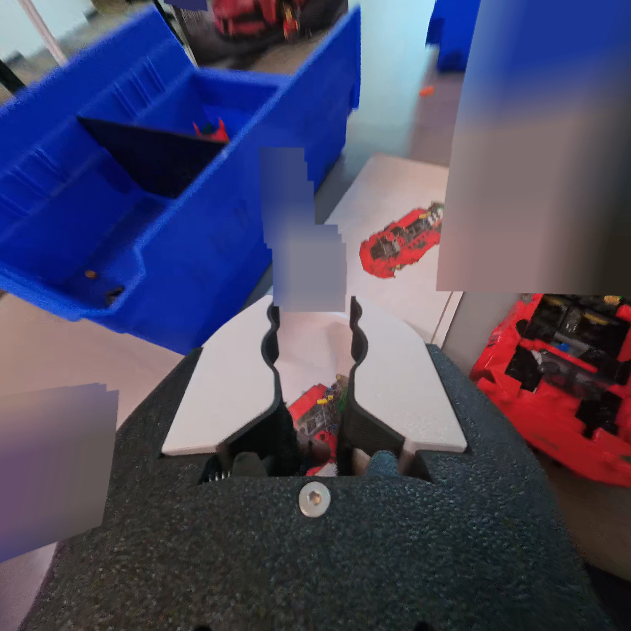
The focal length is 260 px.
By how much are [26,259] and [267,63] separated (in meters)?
0.43

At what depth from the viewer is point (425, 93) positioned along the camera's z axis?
1.026ft

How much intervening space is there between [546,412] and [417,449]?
0.11m

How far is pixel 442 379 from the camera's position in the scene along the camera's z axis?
0.08 meters

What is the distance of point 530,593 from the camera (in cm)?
3.9

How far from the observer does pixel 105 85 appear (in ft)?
0.79

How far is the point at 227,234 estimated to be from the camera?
0.16 m

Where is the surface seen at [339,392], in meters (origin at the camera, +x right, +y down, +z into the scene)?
(0.015, 0.048, 0.164)

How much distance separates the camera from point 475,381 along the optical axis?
152 mm

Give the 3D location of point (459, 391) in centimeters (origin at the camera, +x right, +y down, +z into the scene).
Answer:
(4.1, 2.2, 7.5)

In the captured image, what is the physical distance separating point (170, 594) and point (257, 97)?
0.37 m

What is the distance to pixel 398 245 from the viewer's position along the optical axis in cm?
21.7

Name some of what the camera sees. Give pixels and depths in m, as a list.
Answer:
- partly built red lego car (560, 385): 0.127 m

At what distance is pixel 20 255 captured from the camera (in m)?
0.22

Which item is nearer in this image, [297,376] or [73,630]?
[73,630]

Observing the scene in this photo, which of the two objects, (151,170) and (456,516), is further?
(151,170)

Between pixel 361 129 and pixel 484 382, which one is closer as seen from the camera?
pixel 484 382

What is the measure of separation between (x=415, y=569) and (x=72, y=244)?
1.111 feet
